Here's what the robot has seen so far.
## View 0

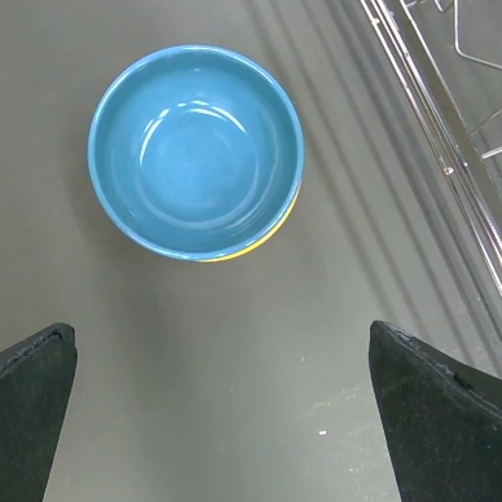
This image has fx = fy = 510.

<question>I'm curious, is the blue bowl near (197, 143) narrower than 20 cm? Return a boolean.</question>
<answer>true</answer>
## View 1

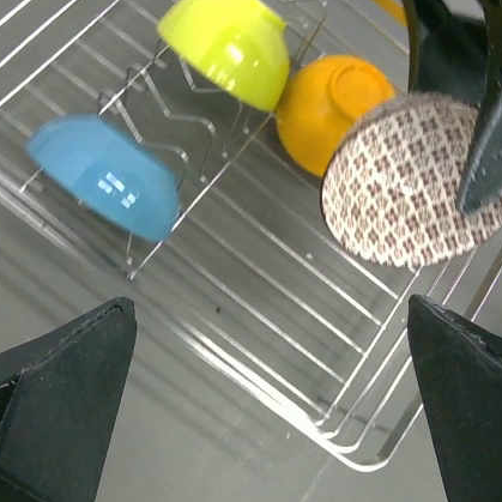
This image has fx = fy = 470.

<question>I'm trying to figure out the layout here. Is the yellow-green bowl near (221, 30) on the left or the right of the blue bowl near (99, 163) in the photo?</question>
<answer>right</answer>
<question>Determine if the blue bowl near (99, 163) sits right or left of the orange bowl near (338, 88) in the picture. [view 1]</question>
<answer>left</answer>
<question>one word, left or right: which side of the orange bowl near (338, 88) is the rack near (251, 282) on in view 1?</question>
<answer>left</answer>
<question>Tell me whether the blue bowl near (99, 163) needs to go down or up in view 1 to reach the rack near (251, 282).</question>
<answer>down</answer>
